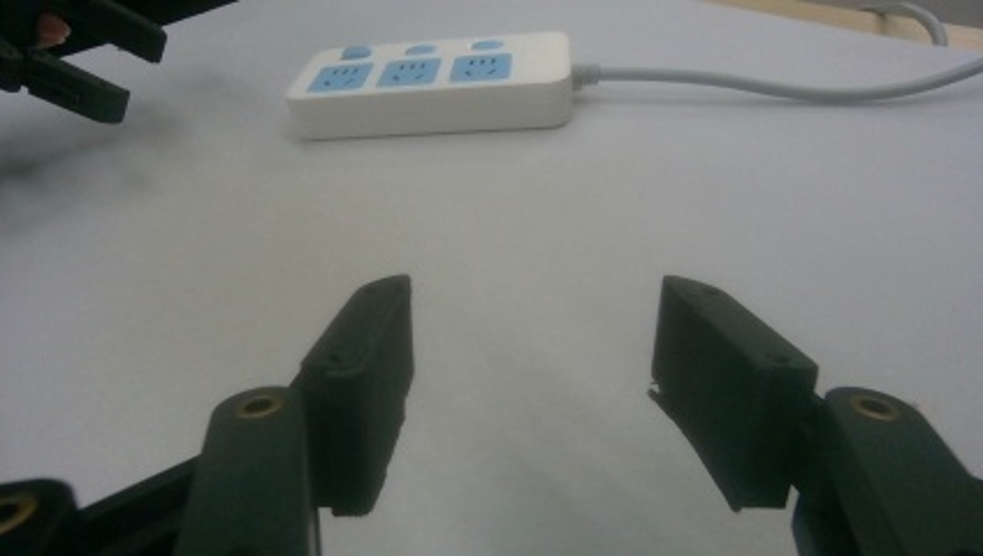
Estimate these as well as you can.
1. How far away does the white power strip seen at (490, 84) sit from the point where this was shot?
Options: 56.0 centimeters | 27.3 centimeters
27.3 centimeters
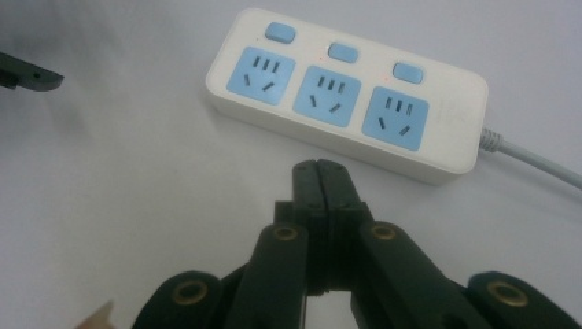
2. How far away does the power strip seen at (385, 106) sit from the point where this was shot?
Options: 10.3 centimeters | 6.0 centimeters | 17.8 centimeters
17.8 centimeters
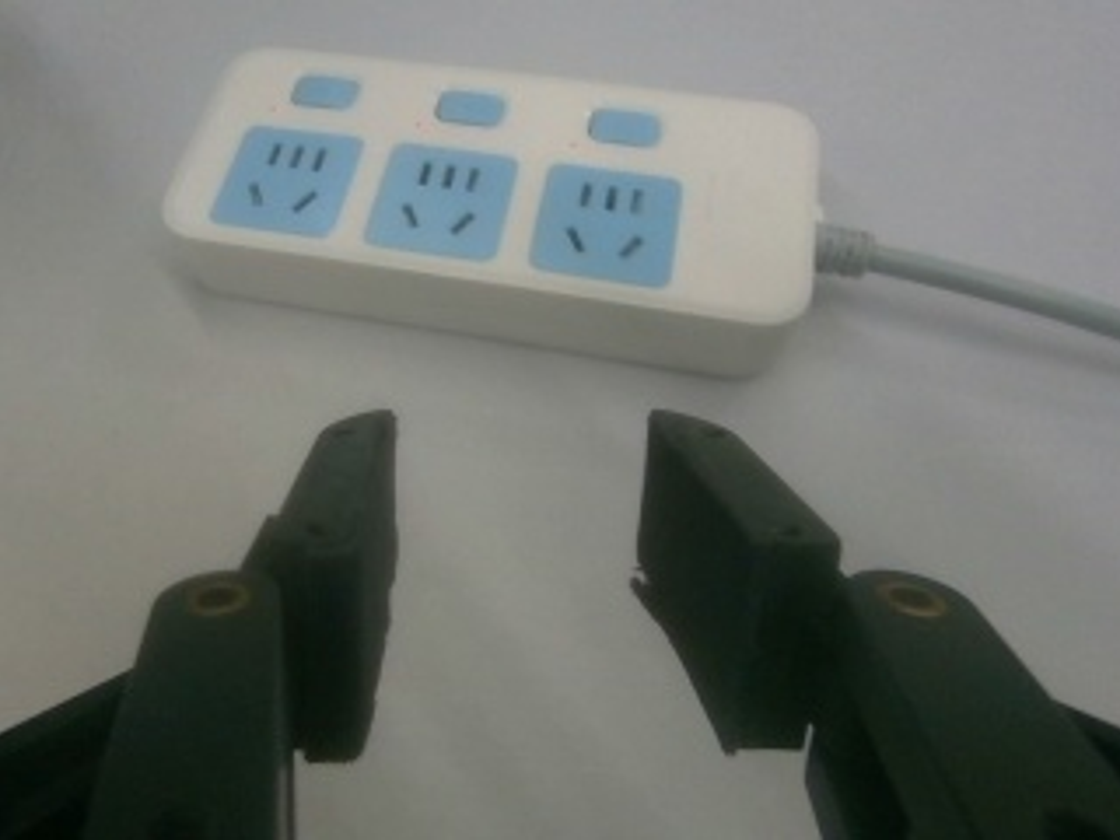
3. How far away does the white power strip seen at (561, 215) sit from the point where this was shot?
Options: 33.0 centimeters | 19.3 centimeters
19.3 centimeters
